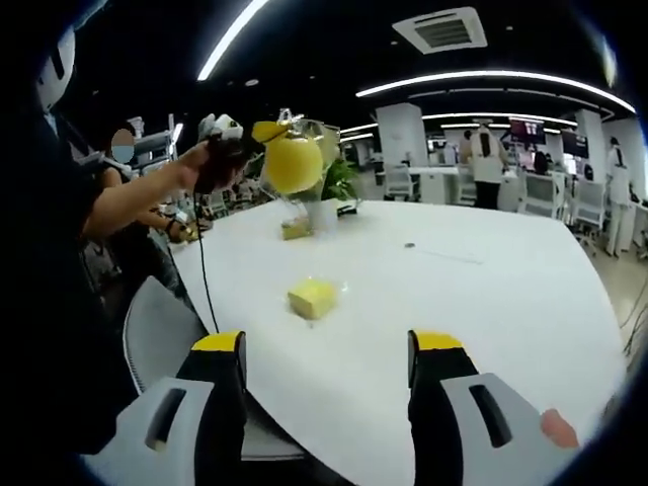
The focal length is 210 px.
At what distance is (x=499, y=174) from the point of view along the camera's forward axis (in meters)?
1.836

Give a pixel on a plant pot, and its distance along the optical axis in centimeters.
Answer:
[322, 215], 91.9 centimeters

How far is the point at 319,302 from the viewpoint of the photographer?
16.30 inches

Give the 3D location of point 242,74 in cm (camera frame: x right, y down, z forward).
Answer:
(-132.9, -263.4, 246.6)

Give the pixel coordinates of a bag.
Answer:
(294, 162)

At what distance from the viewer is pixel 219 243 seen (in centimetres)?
104.5

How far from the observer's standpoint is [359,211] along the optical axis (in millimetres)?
1165

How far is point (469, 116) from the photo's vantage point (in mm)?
4175

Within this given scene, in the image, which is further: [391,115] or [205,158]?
[391,115]

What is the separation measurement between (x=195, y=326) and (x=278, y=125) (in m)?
0.459

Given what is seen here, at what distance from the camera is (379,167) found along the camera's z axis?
5.295m

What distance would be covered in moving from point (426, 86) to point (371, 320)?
17.580ft

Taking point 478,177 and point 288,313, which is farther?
point 478,177

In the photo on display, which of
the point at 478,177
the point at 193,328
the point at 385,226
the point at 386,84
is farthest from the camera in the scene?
the point at 386,84

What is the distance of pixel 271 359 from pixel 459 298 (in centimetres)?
38.3

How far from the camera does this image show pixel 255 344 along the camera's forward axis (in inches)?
13.95

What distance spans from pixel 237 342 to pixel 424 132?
631.5cm

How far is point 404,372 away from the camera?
0.254m

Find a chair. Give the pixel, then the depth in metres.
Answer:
(162, 334), 0.281 metres

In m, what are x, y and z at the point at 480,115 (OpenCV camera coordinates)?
(4.251, -3.398, 3.987)
